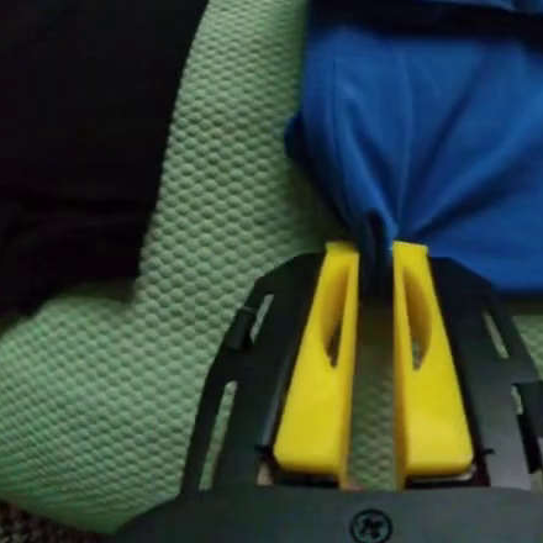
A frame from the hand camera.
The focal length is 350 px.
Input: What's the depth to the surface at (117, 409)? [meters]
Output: 0.250
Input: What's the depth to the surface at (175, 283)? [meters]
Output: 0.260
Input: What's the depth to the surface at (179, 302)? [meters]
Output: 0.258
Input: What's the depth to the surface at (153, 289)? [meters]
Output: 0.261
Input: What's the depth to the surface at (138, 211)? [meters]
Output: 0.257
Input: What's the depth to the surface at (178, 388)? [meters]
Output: 0.251
